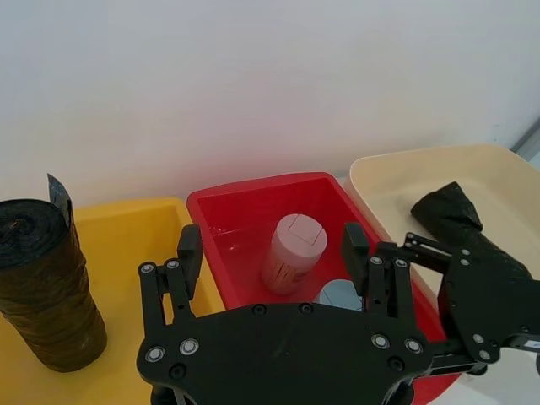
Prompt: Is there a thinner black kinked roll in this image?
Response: Yes.

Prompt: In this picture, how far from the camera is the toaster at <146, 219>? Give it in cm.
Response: Not in view.

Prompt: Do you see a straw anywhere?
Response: No.

